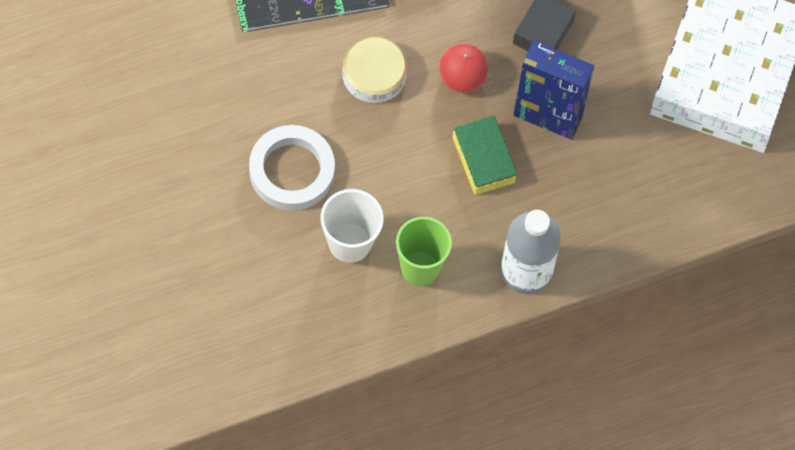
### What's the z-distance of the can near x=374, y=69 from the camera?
Approximately 4.58 m

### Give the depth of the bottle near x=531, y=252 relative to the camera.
Approximately 4.40 m

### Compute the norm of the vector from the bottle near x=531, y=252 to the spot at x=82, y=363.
Approximately 0.59 m

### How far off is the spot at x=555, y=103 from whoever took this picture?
Approximately 4.52 m

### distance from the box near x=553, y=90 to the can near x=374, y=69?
Approximately 0.25 m

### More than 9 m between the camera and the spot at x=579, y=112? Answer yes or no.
No

